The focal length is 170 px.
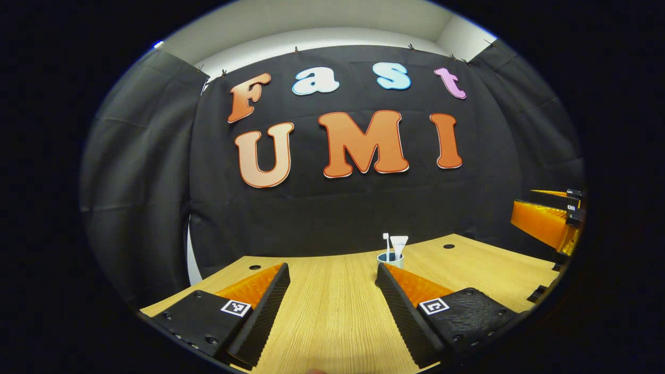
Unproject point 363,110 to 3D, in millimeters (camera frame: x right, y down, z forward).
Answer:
(120, -332, 582)

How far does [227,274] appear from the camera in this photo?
41.7cm

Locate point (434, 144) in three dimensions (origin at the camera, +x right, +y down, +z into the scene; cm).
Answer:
(42.1, -20.4, 59.1)

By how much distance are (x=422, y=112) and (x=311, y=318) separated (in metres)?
0.871

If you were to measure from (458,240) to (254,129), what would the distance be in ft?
3.106

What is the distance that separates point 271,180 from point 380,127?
1.485 ft

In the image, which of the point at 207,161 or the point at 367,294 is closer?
the point at 367,294

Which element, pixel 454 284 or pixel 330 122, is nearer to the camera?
pixel 454 284

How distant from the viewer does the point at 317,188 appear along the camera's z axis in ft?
1.889

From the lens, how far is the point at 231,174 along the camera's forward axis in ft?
1.895

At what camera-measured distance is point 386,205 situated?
0.582m

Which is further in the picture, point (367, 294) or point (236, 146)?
point (236, 146)

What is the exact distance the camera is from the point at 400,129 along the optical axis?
1.927 ft

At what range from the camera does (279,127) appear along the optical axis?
57.9 cm

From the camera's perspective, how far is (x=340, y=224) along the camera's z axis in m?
0.578

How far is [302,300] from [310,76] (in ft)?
2.955

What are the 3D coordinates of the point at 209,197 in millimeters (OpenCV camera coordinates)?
(-504, 43, 566)

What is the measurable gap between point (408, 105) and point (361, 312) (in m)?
0.811

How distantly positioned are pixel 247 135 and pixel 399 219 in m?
0.691

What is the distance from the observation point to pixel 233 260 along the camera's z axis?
0.562 metres

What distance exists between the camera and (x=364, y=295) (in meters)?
0.314
